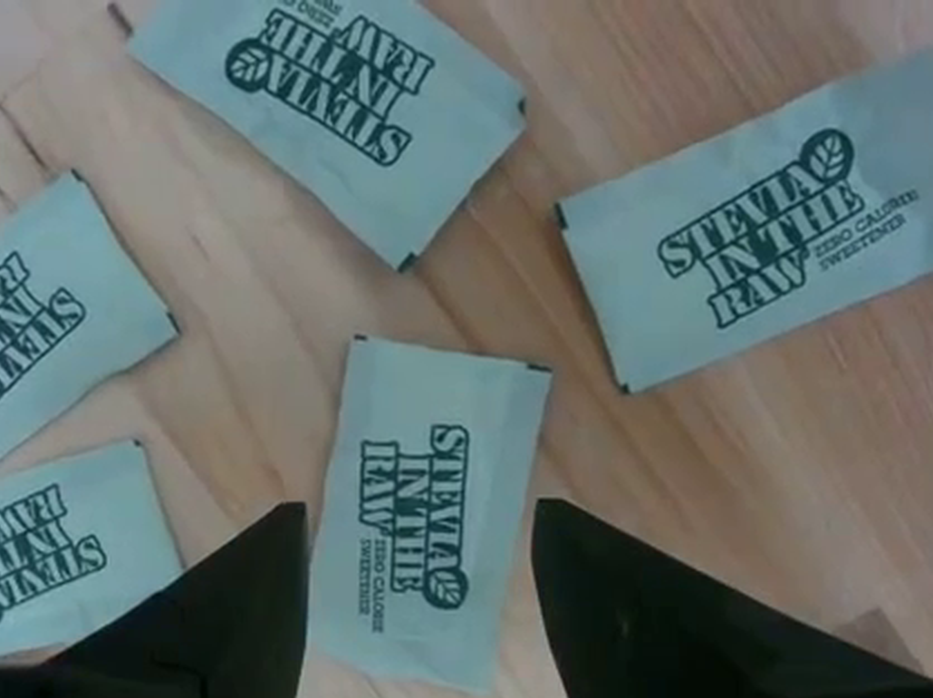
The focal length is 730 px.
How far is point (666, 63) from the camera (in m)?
0.115
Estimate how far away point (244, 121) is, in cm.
12.2
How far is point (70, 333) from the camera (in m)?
0.131
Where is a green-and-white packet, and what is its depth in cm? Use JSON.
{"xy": [41, 320], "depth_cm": 13.1}
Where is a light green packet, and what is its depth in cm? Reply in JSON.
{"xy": [826, 204], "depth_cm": 11.4}
